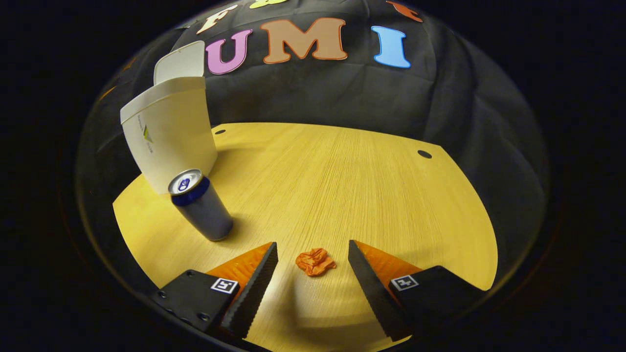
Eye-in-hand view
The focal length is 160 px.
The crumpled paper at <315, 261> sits 16.9 centimeters from the camera.
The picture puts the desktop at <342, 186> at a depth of 29.8 centimeters.
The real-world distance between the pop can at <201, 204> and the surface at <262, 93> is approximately 68.3 centimeters.
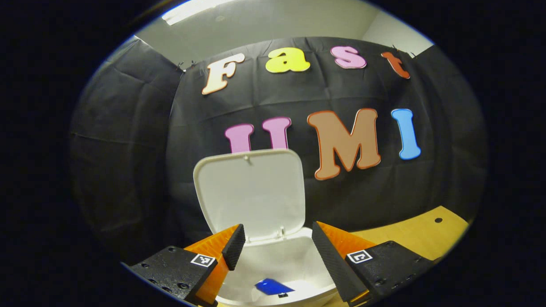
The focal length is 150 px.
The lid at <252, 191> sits 22.8 centimeters from the camera.
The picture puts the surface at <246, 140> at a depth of 60.7 centimeters.
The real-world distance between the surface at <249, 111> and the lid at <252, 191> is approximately 48.3 centimeters.
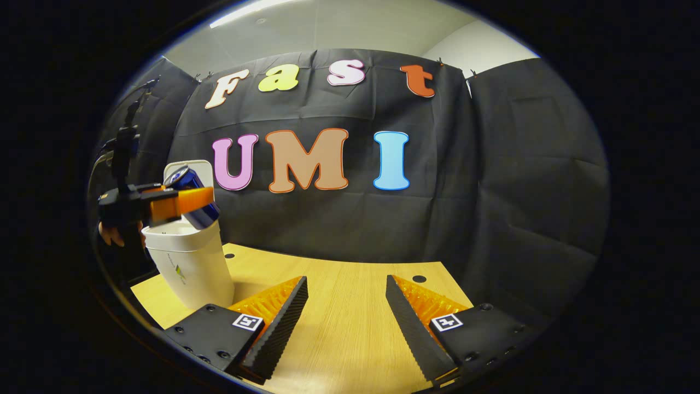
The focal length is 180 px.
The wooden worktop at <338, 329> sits 35.2 centimeters from the camera.
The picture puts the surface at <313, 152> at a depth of 70.2 centimeters.
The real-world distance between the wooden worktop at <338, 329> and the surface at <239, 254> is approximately 62.5 centimeters.
